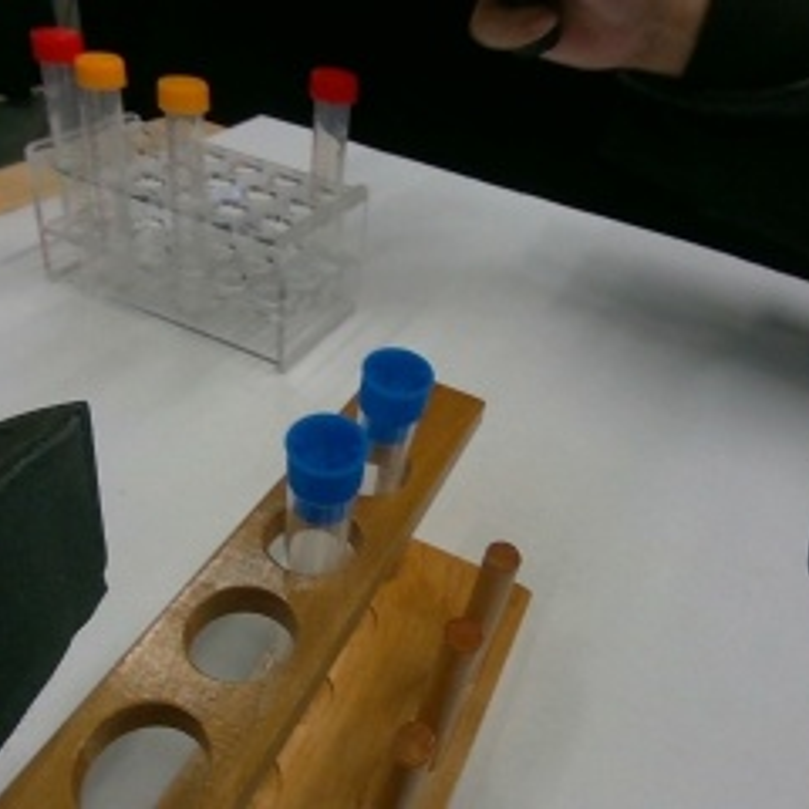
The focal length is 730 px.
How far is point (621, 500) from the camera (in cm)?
32.1
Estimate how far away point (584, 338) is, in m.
0.426
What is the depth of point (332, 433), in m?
0.145
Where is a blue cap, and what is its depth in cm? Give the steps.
Location: (396, 389)
Edge pixels: (396, 348), (396, 439)
Span in the image = 439 - 348 = 91 px
Physical span ≈ 2.1 cm
Distance from the camera = focal length * physical span / span in the image = 730 * 2.1 / 91 = 16.8 cm
